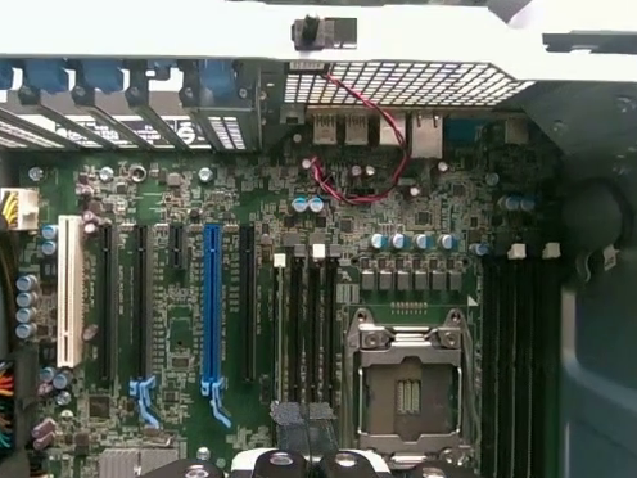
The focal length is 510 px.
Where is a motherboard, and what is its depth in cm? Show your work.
Pixel: (203, 293)
Opposite edges: (20, 335), (482, 285)
Size in pixels = √((482 − 20)² + (335 − 285)²) = 465 px
Real size ≈ 27.5 cm
Depth = focal length × real size / size in pixels = 510 × 27.5 / 465 = 30.2 cm
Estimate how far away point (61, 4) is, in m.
0.15
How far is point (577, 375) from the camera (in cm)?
29.2
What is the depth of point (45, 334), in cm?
30.0
